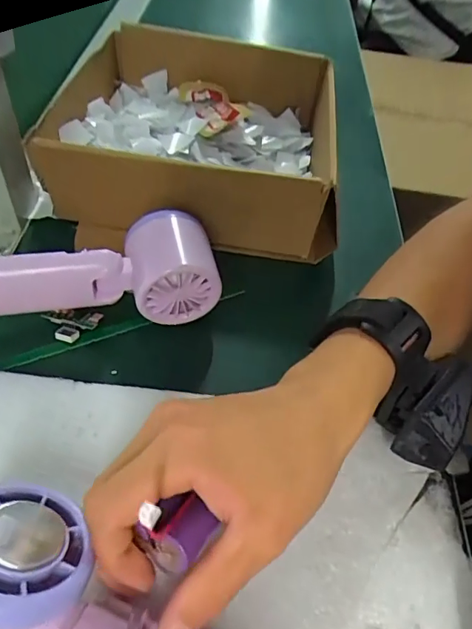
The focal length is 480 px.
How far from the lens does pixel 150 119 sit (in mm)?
415

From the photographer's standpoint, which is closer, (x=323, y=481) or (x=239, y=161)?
(x=323, y=481)

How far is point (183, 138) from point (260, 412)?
0.276m

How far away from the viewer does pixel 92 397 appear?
27.1 centimetres

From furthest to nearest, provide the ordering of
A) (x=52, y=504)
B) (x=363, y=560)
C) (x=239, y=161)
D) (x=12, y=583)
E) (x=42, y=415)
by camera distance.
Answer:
(x=239, y=161), (x=42, y=415), (x=363, y=560), (x=52, y=504), (x=12, y=583)

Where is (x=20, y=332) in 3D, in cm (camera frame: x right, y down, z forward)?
(-13.8, 1.2, 30.5)

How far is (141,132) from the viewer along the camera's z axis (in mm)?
400

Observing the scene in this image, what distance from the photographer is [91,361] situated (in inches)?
11.78

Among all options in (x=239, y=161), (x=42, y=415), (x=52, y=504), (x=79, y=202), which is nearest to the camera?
(x=52, y=504)

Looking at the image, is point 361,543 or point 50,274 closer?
point 361,543

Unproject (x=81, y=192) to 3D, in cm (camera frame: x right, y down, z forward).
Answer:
(-11.1, -8.8, 34.3)

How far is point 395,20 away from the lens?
1043mm

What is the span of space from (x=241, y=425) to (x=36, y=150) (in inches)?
9.43

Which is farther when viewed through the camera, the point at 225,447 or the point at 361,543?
the point at 361,543

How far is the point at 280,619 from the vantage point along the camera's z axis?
0.706 feet

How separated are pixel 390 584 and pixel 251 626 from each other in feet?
0.229

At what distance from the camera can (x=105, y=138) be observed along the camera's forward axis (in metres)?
0.388

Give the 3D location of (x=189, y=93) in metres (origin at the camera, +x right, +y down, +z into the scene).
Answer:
(-0.043, -0.206, 0.444)

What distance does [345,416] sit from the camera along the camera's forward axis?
0.737ft

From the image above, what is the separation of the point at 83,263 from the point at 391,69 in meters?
0.666

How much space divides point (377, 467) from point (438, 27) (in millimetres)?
970

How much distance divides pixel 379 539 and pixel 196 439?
0.407 feet

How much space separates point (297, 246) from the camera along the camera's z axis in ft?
1.175
